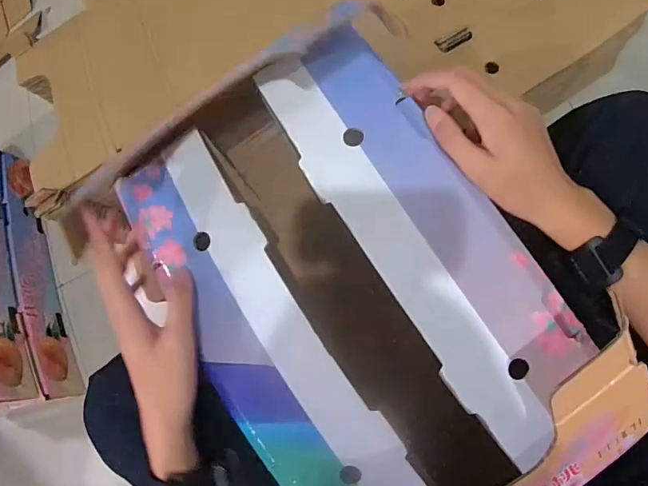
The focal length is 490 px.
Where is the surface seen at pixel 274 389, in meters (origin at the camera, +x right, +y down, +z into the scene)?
(-0.036, 0.105, 0.336)

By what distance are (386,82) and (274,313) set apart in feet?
0.62

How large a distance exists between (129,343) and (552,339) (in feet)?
0.95

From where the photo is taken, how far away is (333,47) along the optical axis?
36.4 centimetres

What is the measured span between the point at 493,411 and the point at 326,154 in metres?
0.21

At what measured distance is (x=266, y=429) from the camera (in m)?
0.34

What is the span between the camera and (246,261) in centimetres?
35.1

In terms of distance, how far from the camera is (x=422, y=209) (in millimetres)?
329

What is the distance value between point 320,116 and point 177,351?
19.8cm

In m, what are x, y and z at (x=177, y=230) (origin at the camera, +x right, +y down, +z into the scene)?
(-0.113, -0.007, 0.369)

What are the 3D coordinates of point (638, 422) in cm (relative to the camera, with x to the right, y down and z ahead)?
(20.0, 13.1, 26.2)

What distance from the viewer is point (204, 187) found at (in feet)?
1.20

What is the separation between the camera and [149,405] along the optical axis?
1.064 ft

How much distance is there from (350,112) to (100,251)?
205mm

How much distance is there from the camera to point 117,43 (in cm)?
53.8

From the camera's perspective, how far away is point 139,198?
0.39m

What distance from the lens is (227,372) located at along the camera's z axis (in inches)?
13.68
